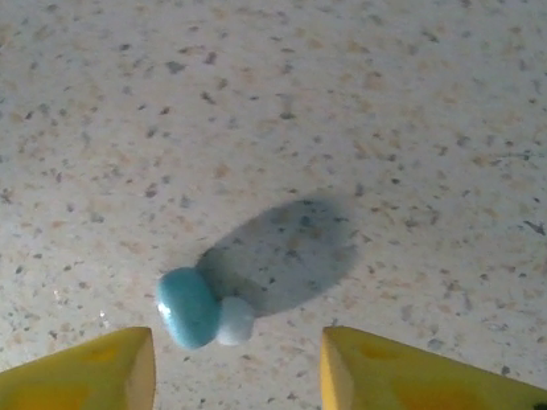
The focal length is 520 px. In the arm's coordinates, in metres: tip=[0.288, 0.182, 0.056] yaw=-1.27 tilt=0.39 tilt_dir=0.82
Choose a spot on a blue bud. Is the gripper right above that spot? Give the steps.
Blue bud: at (190, 308)
Going straight down, the gripper lands at: (271, 269)
Error right in the picture ≈ -0.019 m
Error up in the picture ≈ -0.008 m
Picture right, in the arm's axes = (cos(yaw), sin(yaw)) = (cos(-1.27), sin(-1.27)) = (0.296, -0.955)
Picture up, in the arm's axes = (-sin(yaw), cos(yaw)) = (0.955, 0.296)
Move = error right * picture right + error up * picture up = -0.019 * (0.296, -0.955) + (-0.008) * (0.955, 0.296) = (-0.013, 0.016) m
New position = tip + move = (0.288, 0.182) + (-0.013, 0.016) = (0.275, 0.198) m
Length of the move = sqrt((-0.013)^2 + 0.016^2) = 0.021 m
Lined up (within 0.02 m)? 0.021 >= 0.02, so no
